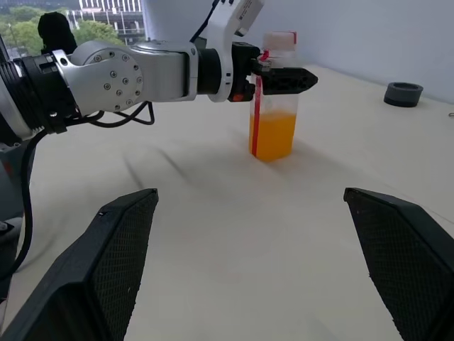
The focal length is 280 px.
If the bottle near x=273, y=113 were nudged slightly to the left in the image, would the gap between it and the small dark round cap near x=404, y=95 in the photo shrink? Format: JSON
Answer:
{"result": "no"}
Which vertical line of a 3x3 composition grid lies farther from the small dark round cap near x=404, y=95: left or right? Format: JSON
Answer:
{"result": "left"}
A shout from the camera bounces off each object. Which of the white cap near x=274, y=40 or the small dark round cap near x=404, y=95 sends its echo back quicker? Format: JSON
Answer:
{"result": "the white cap"}
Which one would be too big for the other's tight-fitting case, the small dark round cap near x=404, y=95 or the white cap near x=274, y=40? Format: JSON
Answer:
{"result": "the small dark round cap"}
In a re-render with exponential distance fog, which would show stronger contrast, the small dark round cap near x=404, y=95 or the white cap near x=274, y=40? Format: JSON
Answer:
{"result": "the white cap"}
